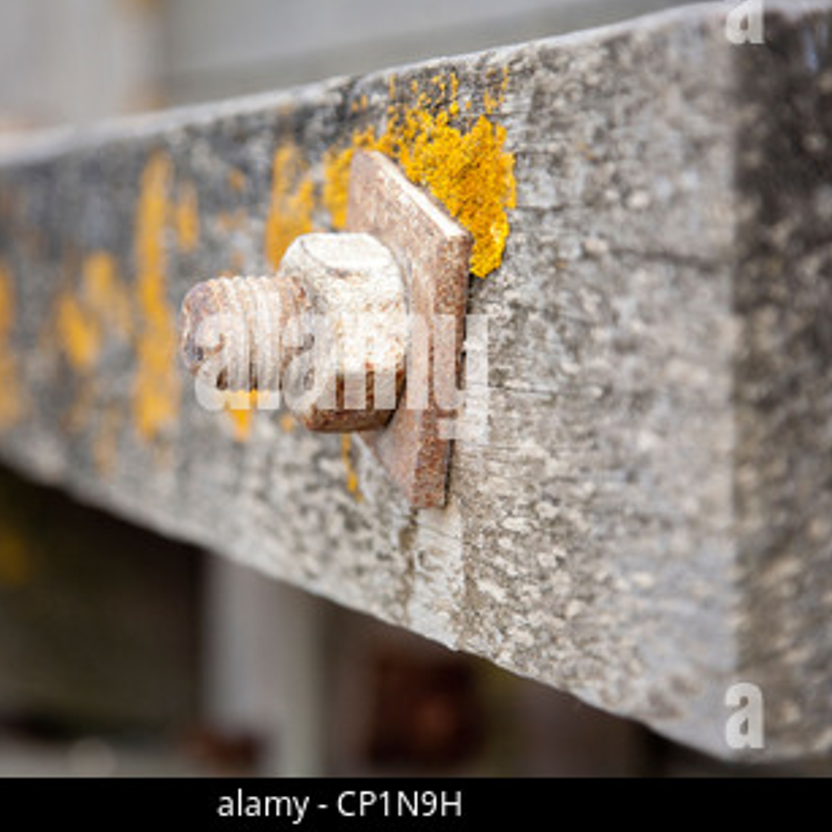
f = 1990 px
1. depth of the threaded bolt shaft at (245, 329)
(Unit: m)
Estimated at 0.401 m.
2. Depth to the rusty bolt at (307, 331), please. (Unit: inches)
It's about 15.9 in away.
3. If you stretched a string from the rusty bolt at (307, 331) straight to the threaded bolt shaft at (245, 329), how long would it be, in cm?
Around 1.3 cm, point to point.
